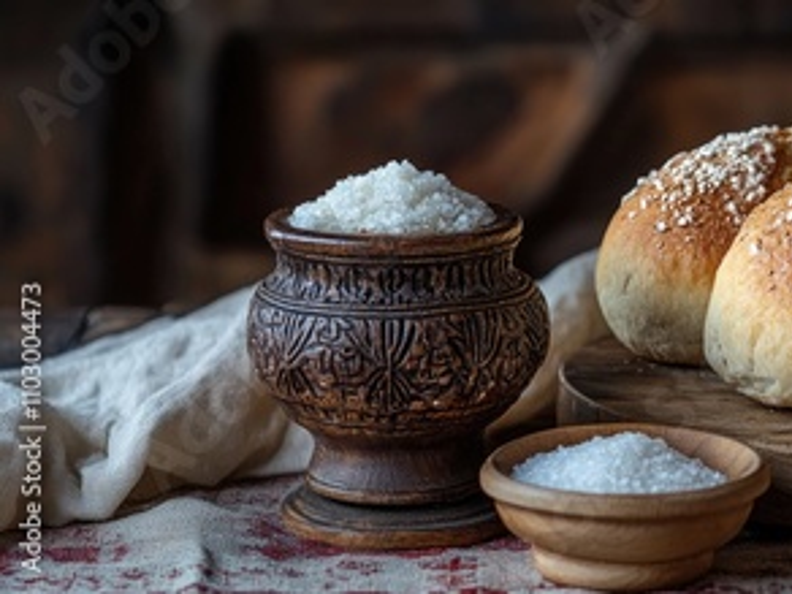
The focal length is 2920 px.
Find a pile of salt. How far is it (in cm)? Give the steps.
Location: (617, 467)
Endpoints: (513, 467), (725, 478)
Size in the image = √((725 - 513)² + (478 - 467)²) = 212 px
True size ≈ 8.6 cm
Depth = focal length · true size / size in the image = 2920 · 8.6 / 212 = 118.5 cm
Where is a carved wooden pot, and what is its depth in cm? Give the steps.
Location: (397, 353)
Endpoints: (307, 486), (505, 210)
Size in the image = √((505 - 307)² + (486 - 210)²) = 340 px
True size ≈ 14.4 cm
Depth = focal length · true size / size in the image = 2920 · 14.4 / 340 = 123.7 cm
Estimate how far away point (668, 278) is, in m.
1.37
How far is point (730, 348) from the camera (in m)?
1.30
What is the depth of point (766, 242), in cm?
129.4
